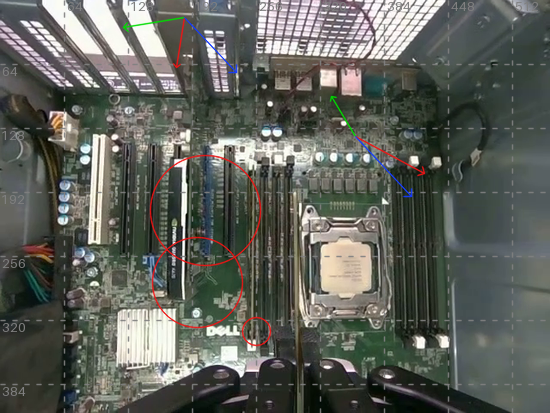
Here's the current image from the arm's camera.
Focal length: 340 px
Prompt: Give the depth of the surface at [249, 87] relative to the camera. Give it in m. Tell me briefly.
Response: Looks like 0.292 meters.

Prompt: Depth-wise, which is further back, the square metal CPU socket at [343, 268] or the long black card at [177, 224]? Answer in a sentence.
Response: It's the square metal CPU socket.

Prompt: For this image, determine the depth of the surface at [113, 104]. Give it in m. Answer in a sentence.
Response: It's roughly 0.281 meters from the lens.

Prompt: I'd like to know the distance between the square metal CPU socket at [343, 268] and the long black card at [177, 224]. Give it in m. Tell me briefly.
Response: Roughly 0.140 meters in a straight line.

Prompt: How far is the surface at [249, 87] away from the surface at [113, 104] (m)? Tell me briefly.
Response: ~0.115 meters

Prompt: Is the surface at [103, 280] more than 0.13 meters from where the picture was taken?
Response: Yes

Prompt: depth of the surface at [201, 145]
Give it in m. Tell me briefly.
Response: Roughly 0.244 meters from the viewpoint.

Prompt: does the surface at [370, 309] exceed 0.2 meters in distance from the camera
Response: Yes

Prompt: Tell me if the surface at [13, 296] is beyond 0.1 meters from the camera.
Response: Yes

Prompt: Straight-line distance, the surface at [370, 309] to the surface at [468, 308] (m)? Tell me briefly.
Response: Approximately 0.075 meters.

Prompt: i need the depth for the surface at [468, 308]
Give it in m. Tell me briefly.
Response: Close to 0.266 meters.

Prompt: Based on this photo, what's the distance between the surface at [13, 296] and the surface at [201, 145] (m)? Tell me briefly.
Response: About 0.152 meters apart.

